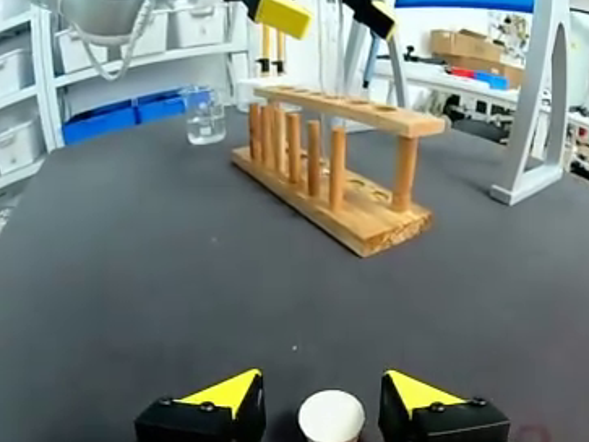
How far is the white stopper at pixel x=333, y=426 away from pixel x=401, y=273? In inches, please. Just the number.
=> 4.9
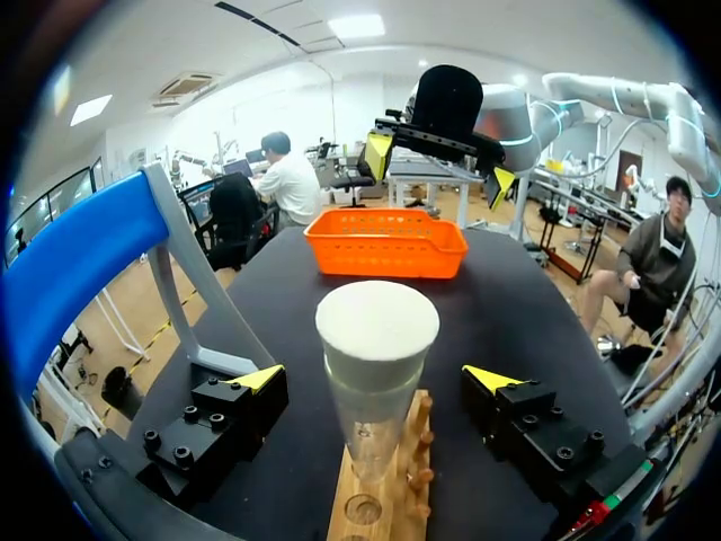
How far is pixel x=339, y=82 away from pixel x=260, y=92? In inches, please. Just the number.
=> 70.7
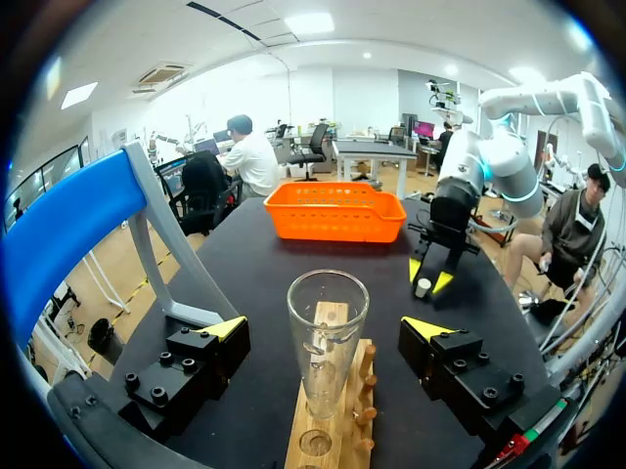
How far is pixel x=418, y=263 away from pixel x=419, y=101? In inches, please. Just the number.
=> 215.9
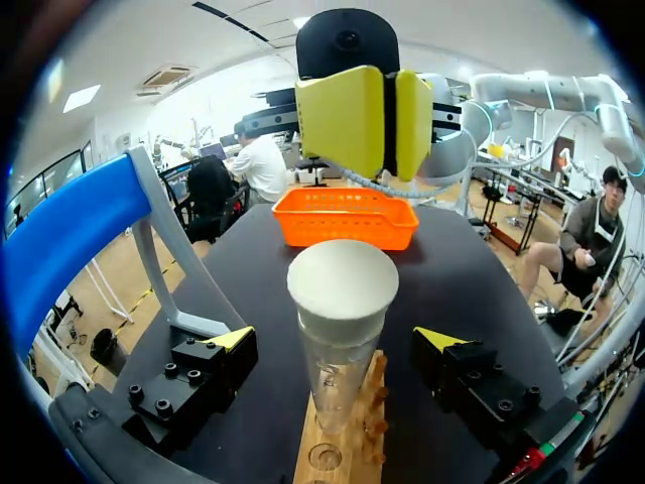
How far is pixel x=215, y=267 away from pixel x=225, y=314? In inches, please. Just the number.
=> 8.7
